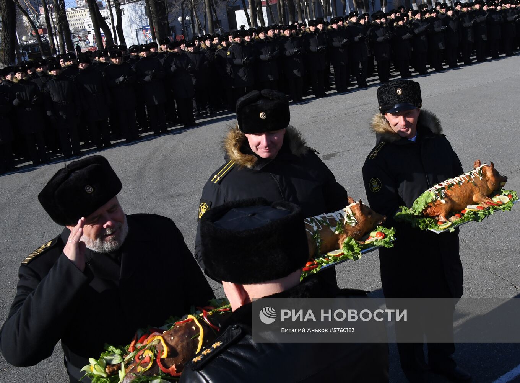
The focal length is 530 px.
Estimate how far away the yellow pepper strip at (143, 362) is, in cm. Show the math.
Endpoints: (149, 349), (143, 371)
Real size ≈ 8.8 cm
Size in the image = √((149 − 143)² + (371 − 349)²) = 23 px
Depth = focal length × real size / size in the image = 530 × 8.8 / 23 = 202.8 cm
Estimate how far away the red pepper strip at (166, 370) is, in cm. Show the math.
Endpoints: (156, 362), (181, 372)
Real size ≈ 10.3 cm
Size in the image = √((181 − 156)² + (372 − 362)²) = 27 px
Depth = focal length × real size / size in the image = 530 × 10.3 / 27 = 202.2 cm
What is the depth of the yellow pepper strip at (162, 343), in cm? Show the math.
Endpoints: (155, 336), (166, 357)
Real size ≈ 9.3 cm
Size in the image = √((166 − 155)² + (357 − 336)²) = 24 px
Depth = focal length × real size / size in the image = 530 × 9.3 / 24 = 205.4 cm
